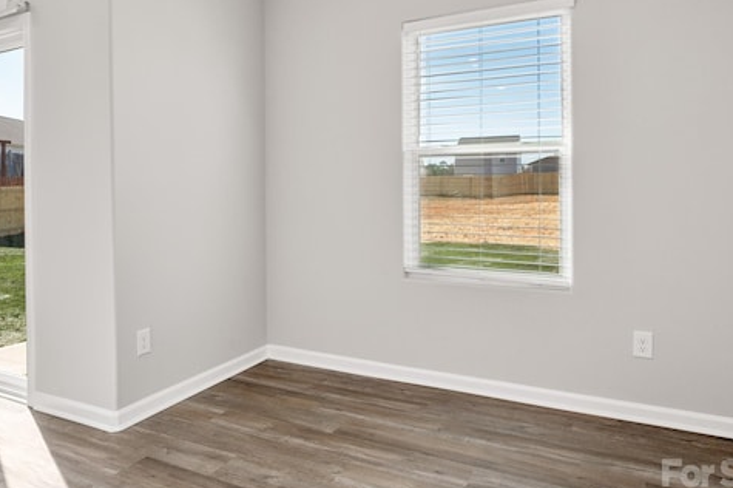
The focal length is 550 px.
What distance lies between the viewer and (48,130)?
2.66 m

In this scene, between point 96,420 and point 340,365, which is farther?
point 340,365

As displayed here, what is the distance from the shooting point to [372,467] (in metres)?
2.31

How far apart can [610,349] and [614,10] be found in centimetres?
167

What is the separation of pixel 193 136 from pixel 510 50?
1799 mm

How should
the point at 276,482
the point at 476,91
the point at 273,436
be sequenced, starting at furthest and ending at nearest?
the point at 476,91
the point at 273,436
the point at 276,482

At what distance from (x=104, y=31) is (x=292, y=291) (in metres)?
1.91

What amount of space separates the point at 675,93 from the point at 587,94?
0.37m

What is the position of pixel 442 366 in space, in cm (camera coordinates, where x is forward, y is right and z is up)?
(324, 43, -70)

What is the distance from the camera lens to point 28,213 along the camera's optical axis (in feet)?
9.03

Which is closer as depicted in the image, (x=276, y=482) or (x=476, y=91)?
(x=276, y=482)

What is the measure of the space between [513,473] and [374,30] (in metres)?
2.46

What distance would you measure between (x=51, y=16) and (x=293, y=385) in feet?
7.76

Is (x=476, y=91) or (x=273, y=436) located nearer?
(x=273, y=436)

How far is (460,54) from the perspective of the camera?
3.08m

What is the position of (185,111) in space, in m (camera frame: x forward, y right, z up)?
(2.96, -1.00, 0.73)

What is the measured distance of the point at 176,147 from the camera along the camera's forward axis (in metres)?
2.91

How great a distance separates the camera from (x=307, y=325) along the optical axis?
3611 mm

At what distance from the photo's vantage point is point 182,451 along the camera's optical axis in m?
2.38

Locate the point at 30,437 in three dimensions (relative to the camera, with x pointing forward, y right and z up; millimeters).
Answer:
(2458, -1547, -889)

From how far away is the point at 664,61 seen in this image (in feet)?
8.71

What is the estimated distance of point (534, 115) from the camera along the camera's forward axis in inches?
116

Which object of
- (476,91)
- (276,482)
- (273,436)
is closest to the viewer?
(276,482)
